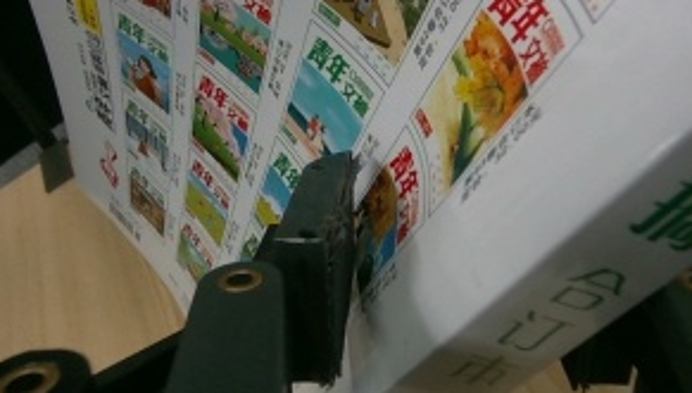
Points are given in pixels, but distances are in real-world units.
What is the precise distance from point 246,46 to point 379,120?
0.198 feet

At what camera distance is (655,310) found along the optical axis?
0.206 ft

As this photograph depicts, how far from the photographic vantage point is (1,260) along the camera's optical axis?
33.8cm

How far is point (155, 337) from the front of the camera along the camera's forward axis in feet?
0.860

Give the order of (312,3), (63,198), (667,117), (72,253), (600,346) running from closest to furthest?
1. (667,117)
2. (600,346)
3. (312,3)
4. (72,253)
5. (63,198)

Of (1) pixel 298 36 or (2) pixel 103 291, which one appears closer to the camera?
(1) pixel 298 36

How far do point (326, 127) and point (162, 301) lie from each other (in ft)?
0.614

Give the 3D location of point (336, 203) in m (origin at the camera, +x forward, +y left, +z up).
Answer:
(0.082, 0.001, -0.001)

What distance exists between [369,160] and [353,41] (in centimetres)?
2.4

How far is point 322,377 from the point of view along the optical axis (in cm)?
8.0

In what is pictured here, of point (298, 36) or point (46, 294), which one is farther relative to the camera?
point (46, 294)

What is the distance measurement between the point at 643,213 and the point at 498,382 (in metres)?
0.040

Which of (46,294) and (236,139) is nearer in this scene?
(236,139)

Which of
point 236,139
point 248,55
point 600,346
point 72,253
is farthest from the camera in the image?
point 72,253

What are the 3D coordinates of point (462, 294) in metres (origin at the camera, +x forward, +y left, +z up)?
(0.069, -0.016, -0.013)

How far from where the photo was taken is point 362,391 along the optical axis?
0.089 m

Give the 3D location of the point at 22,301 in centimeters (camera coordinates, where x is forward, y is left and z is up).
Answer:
(31.2, 18.1, -5.8)

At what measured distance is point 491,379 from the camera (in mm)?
79

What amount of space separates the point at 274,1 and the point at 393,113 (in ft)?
0.158

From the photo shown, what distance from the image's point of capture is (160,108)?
0.192 metres

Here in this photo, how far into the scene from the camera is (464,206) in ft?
0.237

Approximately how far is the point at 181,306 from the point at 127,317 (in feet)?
0.113

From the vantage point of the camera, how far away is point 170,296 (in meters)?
0.271
